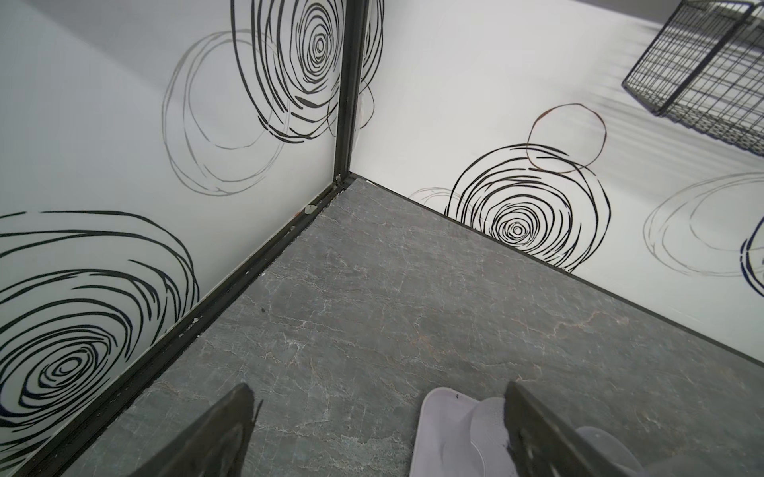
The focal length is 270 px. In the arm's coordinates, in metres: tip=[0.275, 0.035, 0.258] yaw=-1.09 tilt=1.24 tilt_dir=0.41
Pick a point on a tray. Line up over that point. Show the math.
Tray: pixel (447, 433)
Going straight down, the gripper lands: below the picture
Gap right in the picture: about 0.140 m
Gap up in the picture: about 0.040 m
Picture right, in the arm's axes = (cos(yaw), sin(yaw)) = (cos(-1.09), sin(-1.09)) = (0.462, -0.887)
Picture up, in the arm's axes = (-sin(yaw), cos(yaw)) = (0.887, 0.462)
Move = gap right * picture right + gap up * picture up = 0.140 * (0.462, -0.887) + 0.040 * (0.887, 0.462) = (0.100, -0.106) m
New position = tip + move = (0.275, 0.035) + (0.100, -0.106) = (0.375, -0.071) m
Distance to move = sqrt(0.100^2 + (-0.106)^2) = 0.146 m
Lined up before moving (within 0.02 m)? 0.146 >= 0.02, so no
